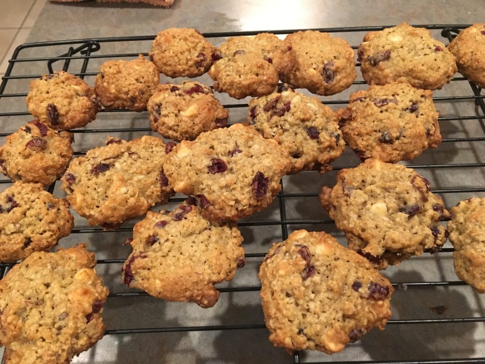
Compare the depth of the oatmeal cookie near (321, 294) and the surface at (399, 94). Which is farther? The surface at (399, 94)
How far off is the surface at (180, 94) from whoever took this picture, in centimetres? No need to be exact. 31 cm
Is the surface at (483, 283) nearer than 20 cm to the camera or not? No
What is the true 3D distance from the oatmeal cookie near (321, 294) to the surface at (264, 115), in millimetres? 114 mm
